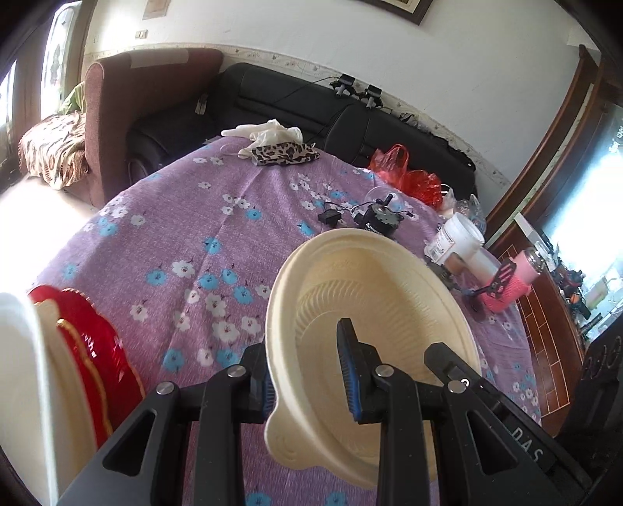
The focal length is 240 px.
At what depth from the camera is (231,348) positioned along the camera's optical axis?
0.211 m

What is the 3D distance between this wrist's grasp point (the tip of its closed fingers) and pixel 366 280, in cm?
5.3

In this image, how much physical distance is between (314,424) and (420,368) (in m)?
0.105

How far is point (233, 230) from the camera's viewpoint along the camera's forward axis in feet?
1.007

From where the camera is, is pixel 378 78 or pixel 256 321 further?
pixel 378 78

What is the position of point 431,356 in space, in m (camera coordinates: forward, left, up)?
(0.132, -0.078, -0.060)

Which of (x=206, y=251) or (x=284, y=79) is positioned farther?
(x=284, y=79)

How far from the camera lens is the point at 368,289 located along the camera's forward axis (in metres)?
0.161

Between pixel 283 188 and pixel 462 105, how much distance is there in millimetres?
1586

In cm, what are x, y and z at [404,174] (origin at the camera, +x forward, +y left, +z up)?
(101.1, -44.2, 41.7)

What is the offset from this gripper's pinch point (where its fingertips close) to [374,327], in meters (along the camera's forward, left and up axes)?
(0.031, -0.045, -0.011)

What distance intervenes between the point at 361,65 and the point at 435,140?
0.690 metres

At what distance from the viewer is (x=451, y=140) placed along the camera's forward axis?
1308 millimetres

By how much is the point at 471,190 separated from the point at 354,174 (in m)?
1.195

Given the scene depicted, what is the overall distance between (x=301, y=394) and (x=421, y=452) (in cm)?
4.5

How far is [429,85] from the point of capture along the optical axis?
3.593 ft

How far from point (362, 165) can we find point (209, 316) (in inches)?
50.19

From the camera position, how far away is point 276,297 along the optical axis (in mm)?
97

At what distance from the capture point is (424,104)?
1.200m

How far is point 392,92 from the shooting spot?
1202 millimetres

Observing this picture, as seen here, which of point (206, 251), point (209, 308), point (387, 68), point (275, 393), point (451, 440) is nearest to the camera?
point (451, 440)

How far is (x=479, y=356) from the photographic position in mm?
311

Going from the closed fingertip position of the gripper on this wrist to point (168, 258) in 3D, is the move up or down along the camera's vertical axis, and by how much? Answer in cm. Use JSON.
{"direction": "up", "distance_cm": 4.0}

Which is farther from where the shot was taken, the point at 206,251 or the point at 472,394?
the point at 206,251

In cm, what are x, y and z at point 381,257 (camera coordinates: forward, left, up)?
(15.5, -4.7, 0.3)

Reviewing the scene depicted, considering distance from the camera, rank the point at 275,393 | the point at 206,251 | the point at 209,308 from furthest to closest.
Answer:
the point at 206,251 > the point at 209,308 > the point at 275,393

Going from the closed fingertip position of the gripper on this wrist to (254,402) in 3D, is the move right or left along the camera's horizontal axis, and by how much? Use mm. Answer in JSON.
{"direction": "left", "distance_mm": 19}
